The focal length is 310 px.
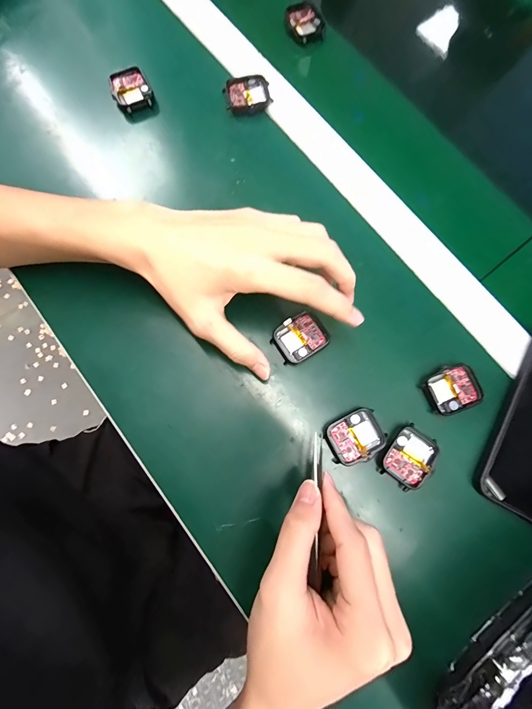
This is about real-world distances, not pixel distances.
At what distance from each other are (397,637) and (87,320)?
0.33 meters

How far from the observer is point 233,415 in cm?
27.0

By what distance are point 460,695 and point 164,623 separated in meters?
0.31

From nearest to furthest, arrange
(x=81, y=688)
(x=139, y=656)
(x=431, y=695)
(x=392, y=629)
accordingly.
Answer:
(x=392, y=629), (x=431, y=695), (x=81, y=688), (x=139, y=656)

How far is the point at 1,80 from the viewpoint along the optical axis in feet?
1.07

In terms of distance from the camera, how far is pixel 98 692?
1.020ft

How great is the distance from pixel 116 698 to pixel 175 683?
81 mm

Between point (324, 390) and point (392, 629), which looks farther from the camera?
point (324, 390)

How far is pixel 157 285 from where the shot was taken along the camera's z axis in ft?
0.75

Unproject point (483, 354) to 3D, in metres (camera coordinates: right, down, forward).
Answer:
(0.199, 0.000, 0.280)

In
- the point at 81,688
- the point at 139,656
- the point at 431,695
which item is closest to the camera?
the point at 431,695

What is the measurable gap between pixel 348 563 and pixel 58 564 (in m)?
0.34

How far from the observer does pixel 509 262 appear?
4.348 ft

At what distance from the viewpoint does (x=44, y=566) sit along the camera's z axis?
0.33 m

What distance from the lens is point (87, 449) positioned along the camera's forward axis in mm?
412

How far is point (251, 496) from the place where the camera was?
0.25m

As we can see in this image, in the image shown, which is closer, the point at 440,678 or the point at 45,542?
the point at 440,678

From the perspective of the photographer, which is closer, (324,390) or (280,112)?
(324,390)

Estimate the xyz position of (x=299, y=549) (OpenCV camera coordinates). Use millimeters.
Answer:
(21, 122, 190)

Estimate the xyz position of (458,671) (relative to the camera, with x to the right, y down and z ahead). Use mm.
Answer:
(142, 233, 224)

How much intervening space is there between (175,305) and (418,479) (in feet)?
0.78

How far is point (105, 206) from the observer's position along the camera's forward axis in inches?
9.30

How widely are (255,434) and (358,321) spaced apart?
0.422 ft
